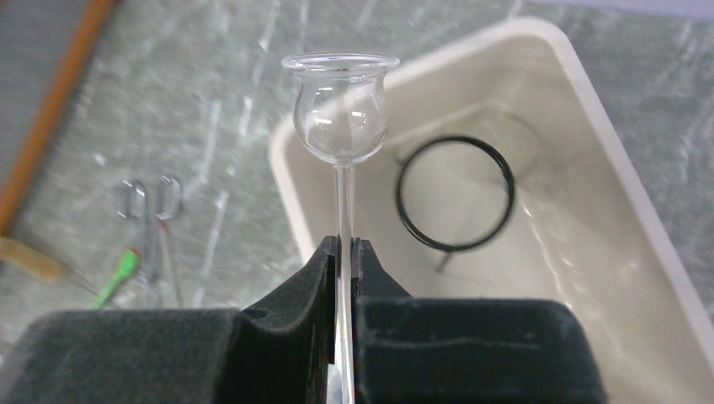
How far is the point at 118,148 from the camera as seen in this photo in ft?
1.476

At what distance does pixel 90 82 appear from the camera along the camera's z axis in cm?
46.7

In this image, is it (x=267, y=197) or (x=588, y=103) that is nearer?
(x=588, y=103)

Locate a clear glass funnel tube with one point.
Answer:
[341, 109]

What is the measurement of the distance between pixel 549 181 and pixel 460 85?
0.393 ft

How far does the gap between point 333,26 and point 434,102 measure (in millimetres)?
198

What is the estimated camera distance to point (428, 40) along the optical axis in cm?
39.8

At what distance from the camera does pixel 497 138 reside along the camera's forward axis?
37.1 centimetres

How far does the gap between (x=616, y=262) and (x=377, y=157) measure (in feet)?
0.756

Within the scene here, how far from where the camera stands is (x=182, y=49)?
0.450 metres

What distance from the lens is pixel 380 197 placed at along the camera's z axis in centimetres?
38.8

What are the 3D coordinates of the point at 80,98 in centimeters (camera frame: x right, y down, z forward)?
(-36.7, -13.2, 46.7)

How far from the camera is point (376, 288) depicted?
9.0 cm

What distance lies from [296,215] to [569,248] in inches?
9.60

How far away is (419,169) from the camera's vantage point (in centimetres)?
38.4

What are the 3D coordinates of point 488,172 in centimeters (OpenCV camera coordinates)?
(12.7, -2.8, 37.2)

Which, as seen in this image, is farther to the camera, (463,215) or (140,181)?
(140,181)
